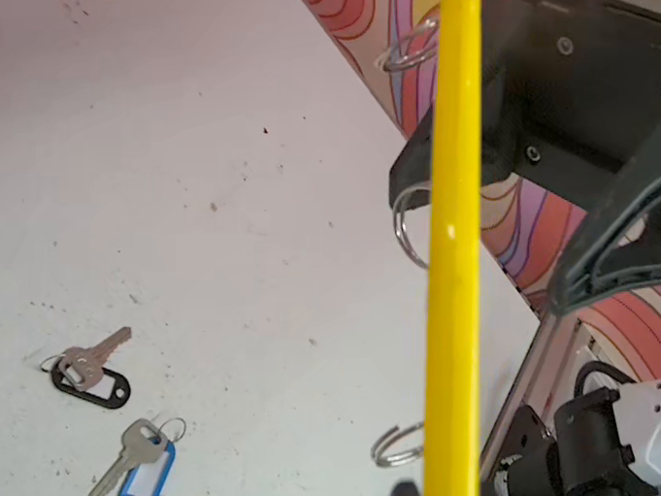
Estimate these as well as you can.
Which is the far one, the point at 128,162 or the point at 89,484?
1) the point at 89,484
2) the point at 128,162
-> 2)
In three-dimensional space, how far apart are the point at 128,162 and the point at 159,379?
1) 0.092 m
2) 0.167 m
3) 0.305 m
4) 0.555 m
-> 2)
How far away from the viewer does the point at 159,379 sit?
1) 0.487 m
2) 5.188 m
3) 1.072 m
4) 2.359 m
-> 1)
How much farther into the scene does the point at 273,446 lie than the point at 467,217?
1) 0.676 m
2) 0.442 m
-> 2)
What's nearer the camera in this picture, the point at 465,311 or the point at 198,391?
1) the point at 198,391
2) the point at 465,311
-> 2)
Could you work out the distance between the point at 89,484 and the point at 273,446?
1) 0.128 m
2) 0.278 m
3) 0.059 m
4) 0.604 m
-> 1)
